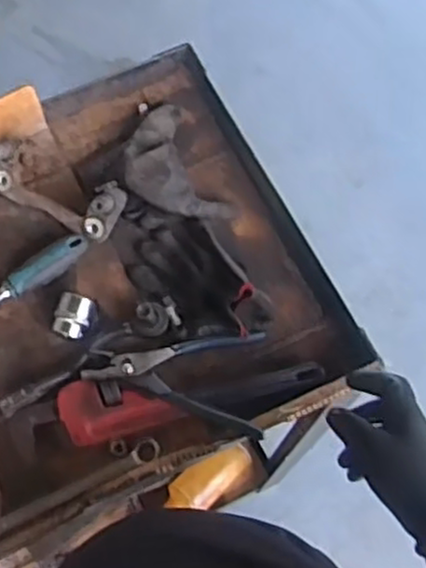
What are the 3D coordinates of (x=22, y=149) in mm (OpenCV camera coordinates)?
(-218, -153, 862)

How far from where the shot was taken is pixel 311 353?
85.0cm

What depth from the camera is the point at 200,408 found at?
74.6 centimetres

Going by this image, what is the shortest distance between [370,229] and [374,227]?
15 millimetres

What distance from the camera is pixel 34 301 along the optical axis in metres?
0.83

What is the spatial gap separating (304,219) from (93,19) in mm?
864

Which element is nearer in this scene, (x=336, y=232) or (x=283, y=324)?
(x=283, y=324)

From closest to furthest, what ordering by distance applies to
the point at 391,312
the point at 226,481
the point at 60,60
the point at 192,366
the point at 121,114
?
1. the point at 192,366
2. the point at 121,114
3. the point at 226,481
4. the point at 391,312
5. the point at 60,60

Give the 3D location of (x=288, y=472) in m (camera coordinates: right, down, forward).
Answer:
(0.164, 0.407, 1.561)

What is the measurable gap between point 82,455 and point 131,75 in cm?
47.0

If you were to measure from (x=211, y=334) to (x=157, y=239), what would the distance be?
5.33 inches

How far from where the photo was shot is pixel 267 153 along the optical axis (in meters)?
2.00

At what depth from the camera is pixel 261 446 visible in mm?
1559

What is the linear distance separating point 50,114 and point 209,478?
841 millimetres

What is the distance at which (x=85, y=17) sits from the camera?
7.204 ft

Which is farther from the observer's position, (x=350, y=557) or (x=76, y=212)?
(x=350, y=557)

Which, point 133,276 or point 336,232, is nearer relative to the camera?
point 133,276

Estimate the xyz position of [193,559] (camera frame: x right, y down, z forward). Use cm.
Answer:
(-1.2, 16.8, 43.2)

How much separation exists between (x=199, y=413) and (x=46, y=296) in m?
0.23

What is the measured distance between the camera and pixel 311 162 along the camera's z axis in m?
1.94

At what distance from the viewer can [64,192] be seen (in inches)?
34.53

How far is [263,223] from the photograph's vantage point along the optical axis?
887 mm

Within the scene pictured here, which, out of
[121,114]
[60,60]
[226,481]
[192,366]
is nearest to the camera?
[192,366]
